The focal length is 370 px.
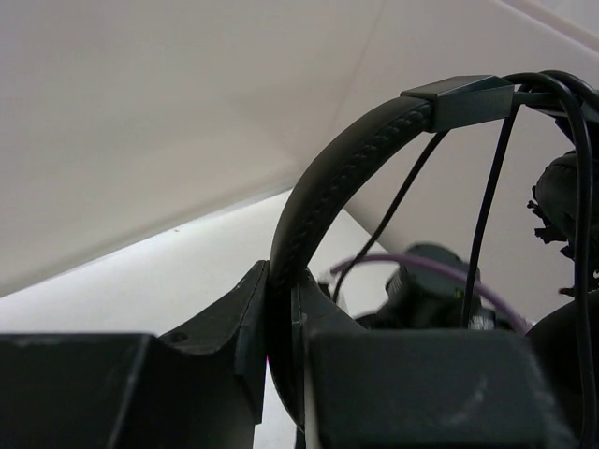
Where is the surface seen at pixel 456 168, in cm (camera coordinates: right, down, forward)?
(33.1, -13.1, 78.1)

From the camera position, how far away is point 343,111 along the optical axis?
0.938 meters

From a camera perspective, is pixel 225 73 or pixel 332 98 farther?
pixel 332 98

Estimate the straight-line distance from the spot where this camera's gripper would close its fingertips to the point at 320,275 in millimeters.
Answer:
643

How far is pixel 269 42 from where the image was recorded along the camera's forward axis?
0.606 m

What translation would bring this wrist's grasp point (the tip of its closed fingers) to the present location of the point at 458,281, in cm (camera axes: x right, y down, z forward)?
(13.8, 2.7, 15.9)

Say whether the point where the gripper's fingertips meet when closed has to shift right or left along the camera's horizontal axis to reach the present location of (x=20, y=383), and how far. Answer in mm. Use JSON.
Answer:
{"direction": "left", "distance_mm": 18}

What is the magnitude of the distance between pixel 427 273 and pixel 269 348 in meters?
0.227

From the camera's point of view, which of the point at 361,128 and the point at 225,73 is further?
the point at 225,73

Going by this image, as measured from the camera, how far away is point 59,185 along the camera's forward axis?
1.761 ft

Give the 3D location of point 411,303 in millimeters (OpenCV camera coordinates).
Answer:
(91, 61, 303)

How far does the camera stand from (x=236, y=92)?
2.097ft

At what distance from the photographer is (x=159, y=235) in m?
0.760

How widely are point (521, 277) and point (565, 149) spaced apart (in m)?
0.273

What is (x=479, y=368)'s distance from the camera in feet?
0.106

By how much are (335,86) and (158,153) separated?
427mm

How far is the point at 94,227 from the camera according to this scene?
644 millimetres

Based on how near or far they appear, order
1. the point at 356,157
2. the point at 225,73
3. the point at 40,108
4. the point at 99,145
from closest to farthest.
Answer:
the point at 356,157
the point at 40,108
the point at 99,145
the point at 225,73

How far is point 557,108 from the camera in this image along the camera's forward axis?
12.5 cm

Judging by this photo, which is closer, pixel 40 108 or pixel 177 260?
pixel 40 108

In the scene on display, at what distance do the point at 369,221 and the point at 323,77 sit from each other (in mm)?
402

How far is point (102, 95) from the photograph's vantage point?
48.3 centimetres

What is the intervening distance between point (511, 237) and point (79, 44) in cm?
79.7

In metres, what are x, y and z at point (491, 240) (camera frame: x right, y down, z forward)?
(0.407, 0.024, 0.779)

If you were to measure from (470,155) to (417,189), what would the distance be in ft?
0.483

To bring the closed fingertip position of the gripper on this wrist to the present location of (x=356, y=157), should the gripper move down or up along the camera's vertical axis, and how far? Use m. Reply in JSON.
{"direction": "up", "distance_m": 0.037}

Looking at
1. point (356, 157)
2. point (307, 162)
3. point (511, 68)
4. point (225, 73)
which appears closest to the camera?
point (356, 157)
